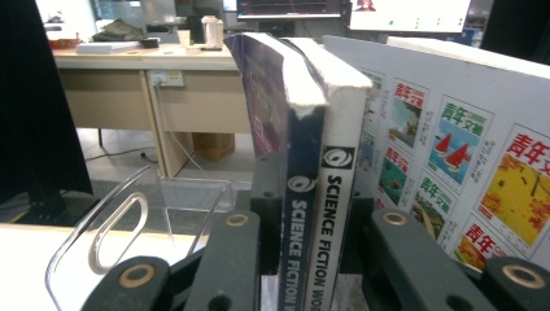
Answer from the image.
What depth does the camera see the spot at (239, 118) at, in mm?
About 1491 millimetres
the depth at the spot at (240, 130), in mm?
About 1526 millimetres
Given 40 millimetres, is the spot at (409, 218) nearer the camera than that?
No
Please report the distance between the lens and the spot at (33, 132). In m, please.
About 1.205 metres
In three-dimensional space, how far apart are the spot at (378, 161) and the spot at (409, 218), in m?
About 0.107 metres
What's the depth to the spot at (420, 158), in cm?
About 13.7 centimetres
